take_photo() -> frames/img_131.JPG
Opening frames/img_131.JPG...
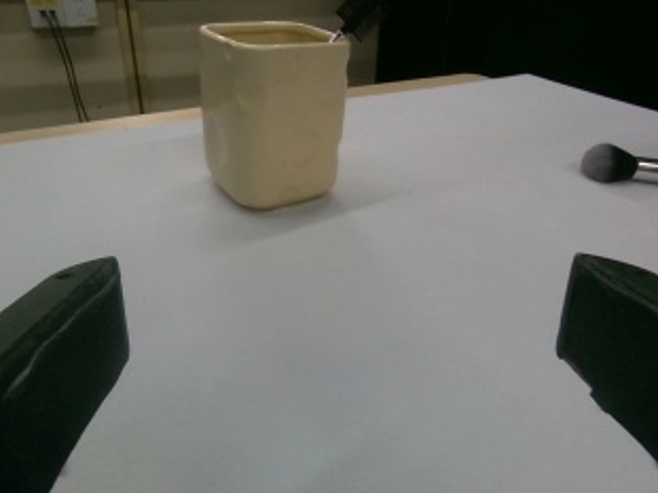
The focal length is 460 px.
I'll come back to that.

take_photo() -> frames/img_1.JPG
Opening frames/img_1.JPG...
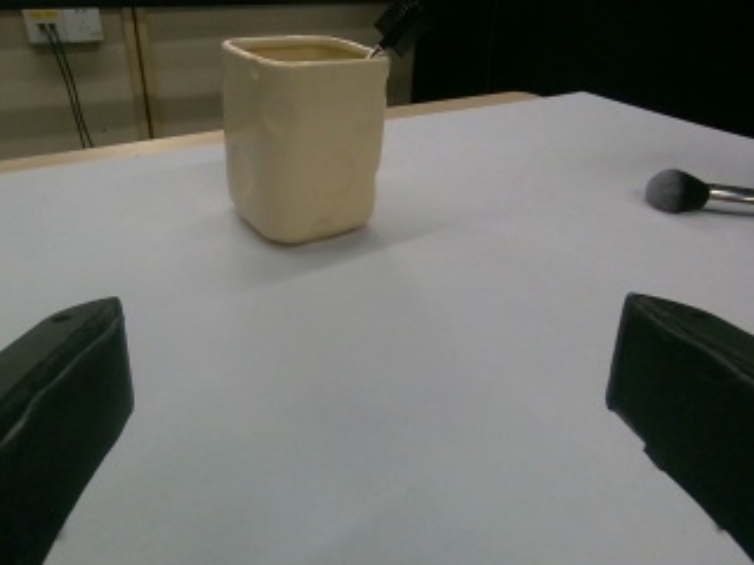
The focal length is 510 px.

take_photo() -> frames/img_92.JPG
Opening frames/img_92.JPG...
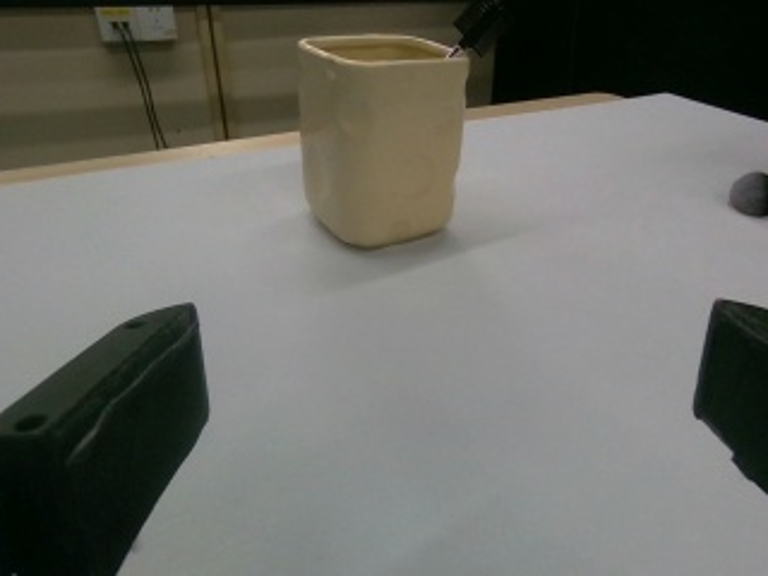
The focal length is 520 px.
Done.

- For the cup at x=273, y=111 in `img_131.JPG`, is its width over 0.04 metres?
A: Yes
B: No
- A
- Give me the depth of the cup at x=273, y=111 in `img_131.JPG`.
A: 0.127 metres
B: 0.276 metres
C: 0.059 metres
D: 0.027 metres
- B
